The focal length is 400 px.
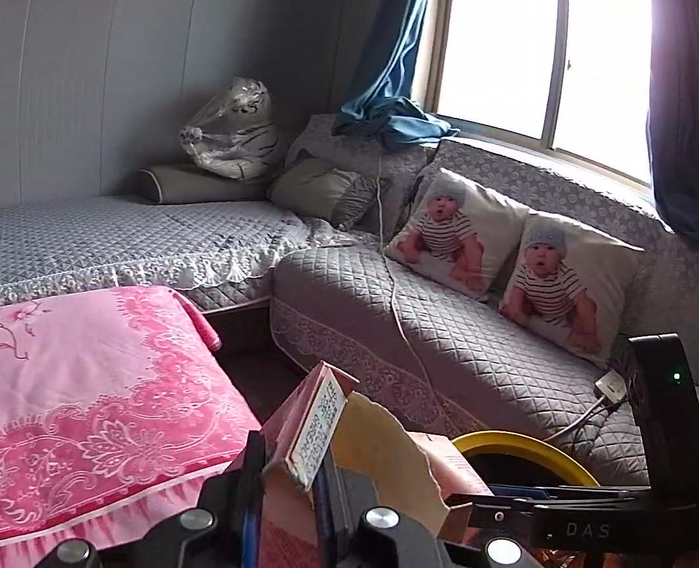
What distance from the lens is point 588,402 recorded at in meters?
0.758

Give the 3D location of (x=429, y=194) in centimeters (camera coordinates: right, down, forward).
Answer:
(29.4, -32.7, 142.4)

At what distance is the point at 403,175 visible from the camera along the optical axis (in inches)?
64.84

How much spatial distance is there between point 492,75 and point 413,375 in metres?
1.696

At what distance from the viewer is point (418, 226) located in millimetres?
1362

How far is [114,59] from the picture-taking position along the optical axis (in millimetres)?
1404

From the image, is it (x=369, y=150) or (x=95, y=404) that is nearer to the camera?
(x=95, y=404)

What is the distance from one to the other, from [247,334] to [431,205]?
2.518 feet

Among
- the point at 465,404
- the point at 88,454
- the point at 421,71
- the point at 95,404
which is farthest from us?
the point at 421,71

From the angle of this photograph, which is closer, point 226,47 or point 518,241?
point 518,241

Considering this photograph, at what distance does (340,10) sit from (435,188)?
5.296ft

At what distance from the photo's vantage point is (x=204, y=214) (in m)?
1.531

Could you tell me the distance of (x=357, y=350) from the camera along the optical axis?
1002 millimetres

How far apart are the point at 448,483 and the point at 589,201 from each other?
1331 mm

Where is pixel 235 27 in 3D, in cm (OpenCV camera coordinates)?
(-53.0, -138.1, 175.7)

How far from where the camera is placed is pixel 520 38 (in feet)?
5.349

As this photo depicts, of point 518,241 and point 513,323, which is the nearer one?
point 513,323

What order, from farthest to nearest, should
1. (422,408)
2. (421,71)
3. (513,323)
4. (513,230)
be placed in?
1. (421,71)
2. (513,230)
3. (513,323)
4. (422,408)

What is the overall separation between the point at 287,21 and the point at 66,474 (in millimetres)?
2392

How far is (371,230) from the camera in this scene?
5.306ft

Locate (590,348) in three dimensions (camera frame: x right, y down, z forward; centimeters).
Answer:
(69.2, 15.4, 98.4)

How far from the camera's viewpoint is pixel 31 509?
196 millimetres

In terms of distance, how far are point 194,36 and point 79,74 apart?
60.0 cm
